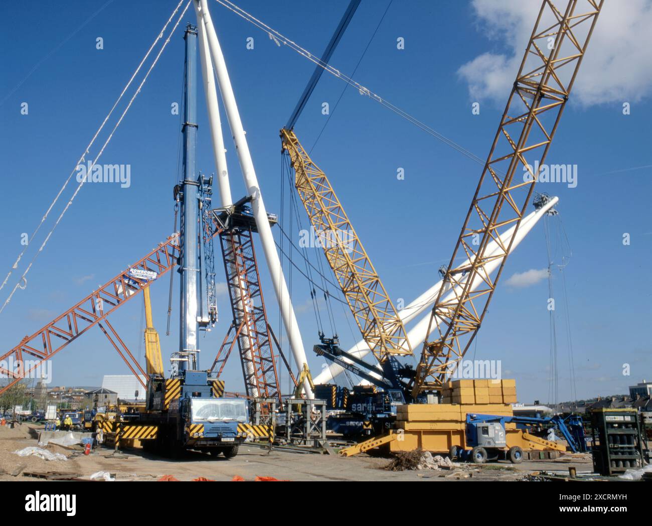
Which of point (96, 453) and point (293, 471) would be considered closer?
point (293, 471)

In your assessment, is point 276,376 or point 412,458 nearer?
point 412,458

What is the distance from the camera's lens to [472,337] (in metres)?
29.1

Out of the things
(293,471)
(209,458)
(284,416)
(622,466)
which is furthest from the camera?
(284,416)

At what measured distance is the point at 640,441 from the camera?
13828 millimetres

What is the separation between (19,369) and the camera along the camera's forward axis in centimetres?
4056

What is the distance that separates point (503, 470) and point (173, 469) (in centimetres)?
1022

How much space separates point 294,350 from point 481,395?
56.1 feet

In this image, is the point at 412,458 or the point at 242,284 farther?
the point at 242,284

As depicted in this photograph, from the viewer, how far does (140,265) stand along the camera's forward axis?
45.9 meters

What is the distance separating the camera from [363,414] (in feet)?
99.7

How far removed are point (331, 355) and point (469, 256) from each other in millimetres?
11931

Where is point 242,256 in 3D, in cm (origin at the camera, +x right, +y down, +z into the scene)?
(-744, -56, 4675)

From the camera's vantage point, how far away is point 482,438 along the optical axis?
19.0 meters

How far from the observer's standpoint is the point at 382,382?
109 ft

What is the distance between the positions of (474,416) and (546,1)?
17.6 m

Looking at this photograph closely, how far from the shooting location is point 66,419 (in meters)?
45.5

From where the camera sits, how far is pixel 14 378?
131 ft

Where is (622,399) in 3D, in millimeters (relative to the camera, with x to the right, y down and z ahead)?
(36926, 17012, 64938)

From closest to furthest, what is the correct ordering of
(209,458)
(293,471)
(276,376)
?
1. (293,471)
2. (209,458)
3. (276,376)

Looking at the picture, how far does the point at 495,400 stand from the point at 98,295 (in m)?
33.6

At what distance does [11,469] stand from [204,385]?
27.5 ft

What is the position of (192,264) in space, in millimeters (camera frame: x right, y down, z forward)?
(-7055, 93, 27641)
